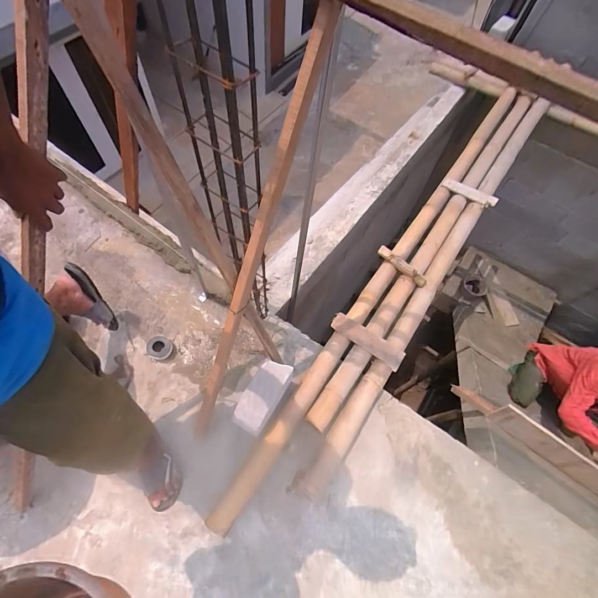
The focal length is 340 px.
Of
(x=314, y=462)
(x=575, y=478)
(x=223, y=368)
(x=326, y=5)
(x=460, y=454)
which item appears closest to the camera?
(x=326, y=5)

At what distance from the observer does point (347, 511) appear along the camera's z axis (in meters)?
1.15

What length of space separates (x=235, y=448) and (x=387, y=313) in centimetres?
77.7

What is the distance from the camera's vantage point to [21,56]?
500 mm

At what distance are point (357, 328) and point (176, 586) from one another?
1023 millimetres

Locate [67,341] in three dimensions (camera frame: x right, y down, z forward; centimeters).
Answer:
(-34.9, 6.4, 51.5)

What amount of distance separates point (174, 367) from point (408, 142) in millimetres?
1868

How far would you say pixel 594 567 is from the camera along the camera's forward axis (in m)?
1.15

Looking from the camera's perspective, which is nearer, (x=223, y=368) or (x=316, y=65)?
(x=316, y=65)

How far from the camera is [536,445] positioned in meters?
1.59

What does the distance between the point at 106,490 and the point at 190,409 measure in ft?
1.15

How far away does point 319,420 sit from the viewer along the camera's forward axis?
120.6 cm

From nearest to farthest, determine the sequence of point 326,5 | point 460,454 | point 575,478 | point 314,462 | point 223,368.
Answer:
point 326,5
point 223,368
point 314,462
point 460,454
point 575,478

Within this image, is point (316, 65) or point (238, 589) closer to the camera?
point (316, 65)

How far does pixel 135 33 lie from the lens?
632 millimetres

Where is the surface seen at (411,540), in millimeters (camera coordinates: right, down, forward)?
(364, 783, 1108)

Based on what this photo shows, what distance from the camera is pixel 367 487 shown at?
117.2 cm

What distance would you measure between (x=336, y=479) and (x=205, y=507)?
0.44 meters

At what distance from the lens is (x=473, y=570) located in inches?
43.28

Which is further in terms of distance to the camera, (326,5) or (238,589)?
(238,589)

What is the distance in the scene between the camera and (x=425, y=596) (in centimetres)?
106.8

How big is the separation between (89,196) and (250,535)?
1.59 metres

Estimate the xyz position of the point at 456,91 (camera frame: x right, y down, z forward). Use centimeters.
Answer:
(105.6, -138.9, 229.1)
